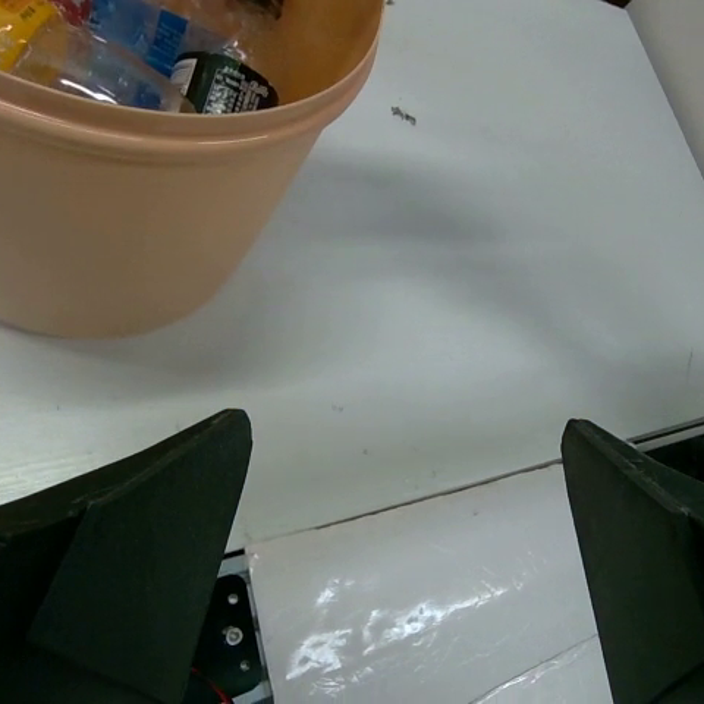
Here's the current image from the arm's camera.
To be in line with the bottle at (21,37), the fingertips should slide 13.8 centimetres to the left.
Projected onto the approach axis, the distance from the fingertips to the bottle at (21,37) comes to 13.1 centimetres.
